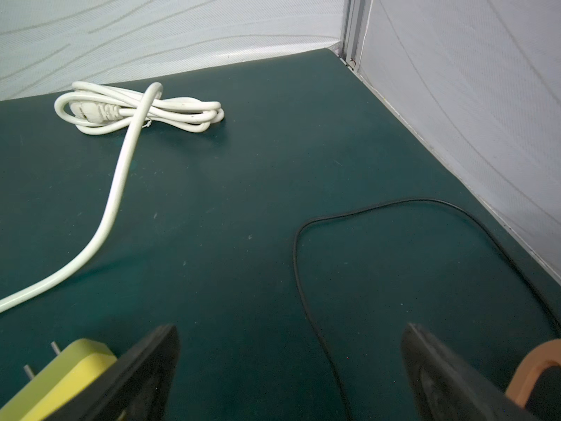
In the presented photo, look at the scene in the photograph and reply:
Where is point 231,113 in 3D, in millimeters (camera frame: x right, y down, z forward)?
(-61, -114, 297)

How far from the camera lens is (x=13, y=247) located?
193 mm

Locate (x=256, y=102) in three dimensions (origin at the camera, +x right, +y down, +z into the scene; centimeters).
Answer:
(-3.2, -13.4, 31.1)

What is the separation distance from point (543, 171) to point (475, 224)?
0.078m

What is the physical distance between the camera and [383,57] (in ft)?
1.186

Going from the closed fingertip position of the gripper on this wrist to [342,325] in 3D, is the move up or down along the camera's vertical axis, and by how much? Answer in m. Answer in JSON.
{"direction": "down", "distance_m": 0.023}

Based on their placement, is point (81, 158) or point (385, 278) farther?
point (81, 158)

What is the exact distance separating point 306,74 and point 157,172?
0.252m

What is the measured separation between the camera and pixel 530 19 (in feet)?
0.625

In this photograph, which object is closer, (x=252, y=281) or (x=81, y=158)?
(x=252, y=281)

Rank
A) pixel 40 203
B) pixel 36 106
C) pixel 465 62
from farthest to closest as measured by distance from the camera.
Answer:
pixel 36 106 > pixel 465 62 > pixel 40 203

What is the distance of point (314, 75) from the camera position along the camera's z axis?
34.8cm

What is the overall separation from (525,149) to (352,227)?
18.0 centimetres

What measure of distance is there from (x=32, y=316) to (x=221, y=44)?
1.219ft

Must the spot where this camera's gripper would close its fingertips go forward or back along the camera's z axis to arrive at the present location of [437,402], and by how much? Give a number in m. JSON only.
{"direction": "back", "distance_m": 0.020}

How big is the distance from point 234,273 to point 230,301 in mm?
19

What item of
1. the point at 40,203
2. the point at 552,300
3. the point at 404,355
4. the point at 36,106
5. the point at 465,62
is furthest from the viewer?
the point at 36,106

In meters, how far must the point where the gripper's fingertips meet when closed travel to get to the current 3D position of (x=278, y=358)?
0.064

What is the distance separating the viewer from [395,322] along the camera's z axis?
160 mm

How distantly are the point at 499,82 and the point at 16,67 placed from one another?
574mm

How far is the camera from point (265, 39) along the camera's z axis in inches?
14.65

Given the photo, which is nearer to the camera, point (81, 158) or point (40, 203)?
point (40, 203)

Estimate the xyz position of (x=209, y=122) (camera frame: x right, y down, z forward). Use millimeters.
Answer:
(-80, -92, 266)

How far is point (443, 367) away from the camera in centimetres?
7.1

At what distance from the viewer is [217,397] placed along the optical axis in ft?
0.453

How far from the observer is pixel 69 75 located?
13.28 inches

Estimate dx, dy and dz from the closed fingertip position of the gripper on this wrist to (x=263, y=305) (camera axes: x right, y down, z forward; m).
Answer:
(-0.014, 0.013, 0.071)
